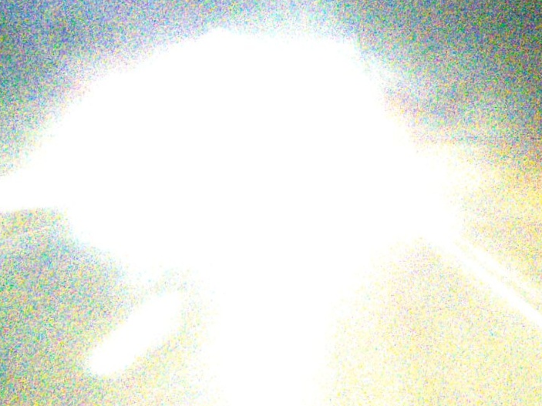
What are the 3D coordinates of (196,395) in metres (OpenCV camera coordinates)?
(-0.45, 1.11, 7.67)

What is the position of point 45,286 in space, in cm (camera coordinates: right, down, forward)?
(-239, 85, 1359)

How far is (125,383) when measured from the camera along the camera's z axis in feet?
27.3

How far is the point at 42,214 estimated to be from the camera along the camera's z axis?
84.7 ft

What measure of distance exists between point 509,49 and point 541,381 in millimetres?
41360

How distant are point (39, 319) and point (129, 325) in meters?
1.05

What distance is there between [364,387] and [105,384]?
1.74 m

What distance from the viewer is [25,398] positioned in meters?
7.62

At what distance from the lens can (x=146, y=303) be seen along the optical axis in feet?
35.9

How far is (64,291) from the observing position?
1324 cm

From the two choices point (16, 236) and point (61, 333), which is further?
point (16, 236)

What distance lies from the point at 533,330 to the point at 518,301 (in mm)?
1730

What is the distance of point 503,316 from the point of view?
1153 cm

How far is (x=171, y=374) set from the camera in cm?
840

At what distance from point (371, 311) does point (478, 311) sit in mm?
1017

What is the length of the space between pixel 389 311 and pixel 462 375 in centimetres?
336

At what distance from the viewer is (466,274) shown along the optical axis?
50.9 ft

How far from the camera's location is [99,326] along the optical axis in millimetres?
10746

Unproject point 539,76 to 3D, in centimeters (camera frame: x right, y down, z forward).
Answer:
(903, -405, 4125)
